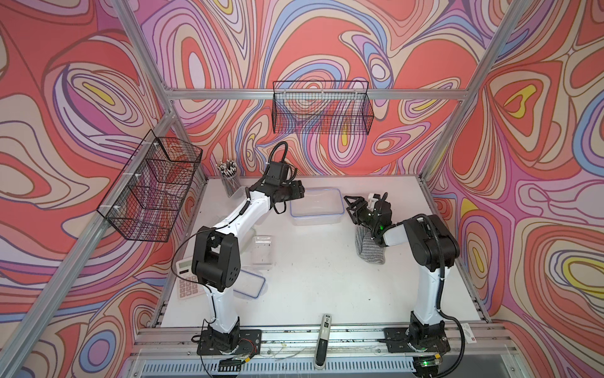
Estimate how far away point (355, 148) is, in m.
1.140
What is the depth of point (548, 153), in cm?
62.4
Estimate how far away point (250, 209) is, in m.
0.590
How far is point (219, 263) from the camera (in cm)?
49.9
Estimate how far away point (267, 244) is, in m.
0.971
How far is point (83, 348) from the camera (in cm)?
57.6
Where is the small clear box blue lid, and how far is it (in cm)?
(261, 255), 94.9 cm
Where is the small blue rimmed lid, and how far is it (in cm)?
(249, 284), 87.2 cm
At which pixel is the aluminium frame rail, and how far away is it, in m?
(171, 94), 0.893 m
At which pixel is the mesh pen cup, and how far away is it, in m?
(227, 168), 1.007 m
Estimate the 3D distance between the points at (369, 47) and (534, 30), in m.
0.463
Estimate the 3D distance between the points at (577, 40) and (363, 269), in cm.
86.1
